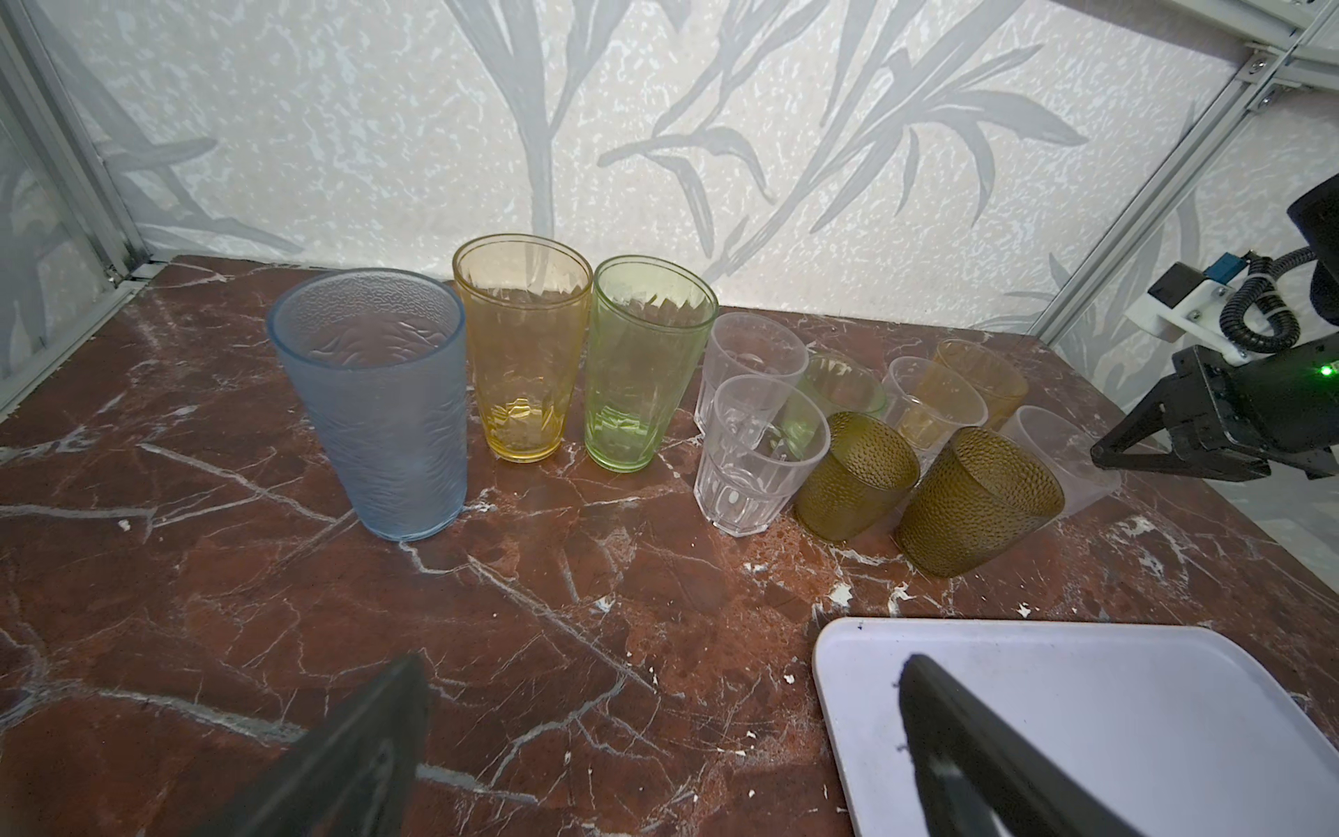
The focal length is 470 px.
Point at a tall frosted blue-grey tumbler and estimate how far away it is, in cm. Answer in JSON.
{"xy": [365, 329], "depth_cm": 26.6}
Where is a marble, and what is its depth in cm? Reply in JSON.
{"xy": [206, 602], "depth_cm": 25.5}
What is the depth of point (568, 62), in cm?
44.5
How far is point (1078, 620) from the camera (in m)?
0.376
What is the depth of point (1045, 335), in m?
0.772
